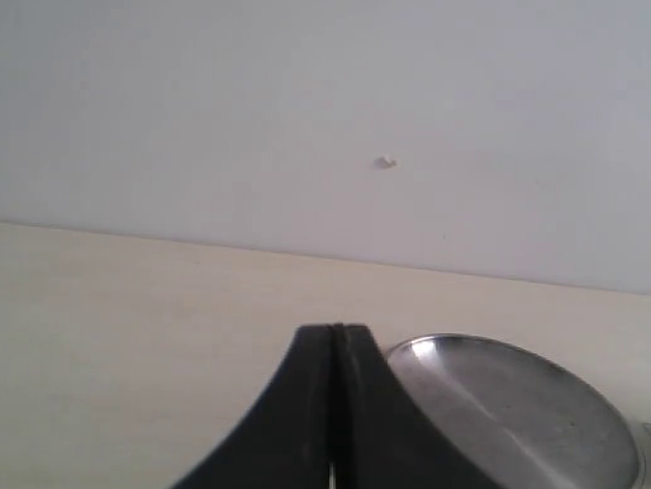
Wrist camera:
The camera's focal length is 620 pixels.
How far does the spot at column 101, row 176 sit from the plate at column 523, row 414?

Roughly 0.486 metres.

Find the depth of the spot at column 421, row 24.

Roughly 0.637 metres.

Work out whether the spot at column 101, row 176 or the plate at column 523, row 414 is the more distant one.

The spot at column 101, row 176.

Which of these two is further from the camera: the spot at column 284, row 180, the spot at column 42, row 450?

The spot at column 284, row 180.

